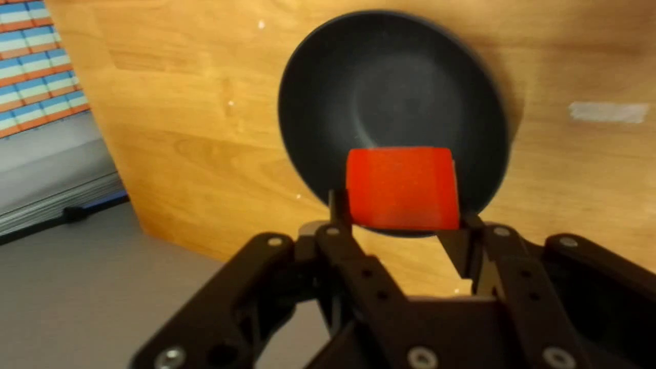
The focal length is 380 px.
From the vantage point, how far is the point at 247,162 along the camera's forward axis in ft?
1.395

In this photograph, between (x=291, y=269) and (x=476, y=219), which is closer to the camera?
(x=291, y=269)

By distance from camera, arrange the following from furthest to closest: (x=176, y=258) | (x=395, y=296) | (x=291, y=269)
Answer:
(x=176, y=258)
(x=291, y=269)
(x=395, y=296)

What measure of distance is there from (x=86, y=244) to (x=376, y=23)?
1.994 feet

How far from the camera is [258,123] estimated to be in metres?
0.388

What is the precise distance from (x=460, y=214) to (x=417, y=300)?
0.059 meters

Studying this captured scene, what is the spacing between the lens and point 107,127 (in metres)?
0.522

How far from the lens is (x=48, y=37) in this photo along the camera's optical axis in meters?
0.597

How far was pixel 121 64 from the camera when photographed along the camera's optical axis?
0.441 m

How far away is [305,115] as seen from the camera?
0.305m

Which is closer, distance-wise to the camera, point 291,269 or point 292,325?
point 291,269

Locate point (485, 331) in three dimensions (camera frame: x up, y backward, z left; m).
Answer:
(-0.033, -0.085, -0.035)

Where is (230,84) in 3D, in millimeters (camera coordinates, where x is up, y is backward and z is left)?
(103, -379, 100)

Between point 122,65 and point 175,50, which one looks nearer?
point 175,50

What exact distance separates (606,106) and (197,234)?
1.643ft

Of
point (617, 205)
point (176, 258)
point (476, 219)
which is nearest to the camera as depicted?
point (476, 219)

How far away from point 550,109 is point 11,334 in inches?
25.36

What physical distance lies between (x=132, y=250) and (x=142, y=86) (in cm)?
28.5

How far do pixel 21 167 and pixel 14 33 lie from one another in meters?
0.232

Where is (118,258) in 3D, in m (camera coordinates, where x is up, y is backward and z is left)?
(-0.113, -0.585, 0.329)

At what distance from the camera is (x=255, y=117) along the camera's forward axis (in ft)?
1.268

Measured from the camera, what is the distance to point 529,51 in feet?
0.822

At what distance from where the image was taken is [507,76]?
0.264 m
